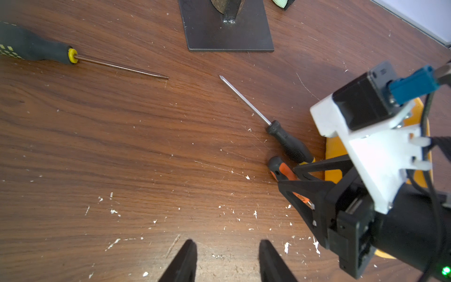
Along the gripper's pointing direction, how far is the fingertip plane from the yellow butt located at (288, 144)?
Still 15.4cm.
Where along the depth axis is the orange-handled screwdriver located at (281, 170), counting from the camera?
About 22.1cm.
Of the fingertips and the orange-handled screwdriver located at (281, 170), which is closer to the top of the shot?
The orange-handled screwdriver located at (281, 170) is closer to the top edge than the fingertips.
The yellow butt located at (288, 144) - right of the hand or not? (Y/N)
Y
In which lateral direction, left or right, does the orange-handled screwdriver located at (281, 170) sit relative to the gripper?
Right, no doubt.
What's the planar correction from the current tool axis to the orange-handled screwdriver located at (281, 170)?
Move 7.7cm to the right and 3.4cm down.
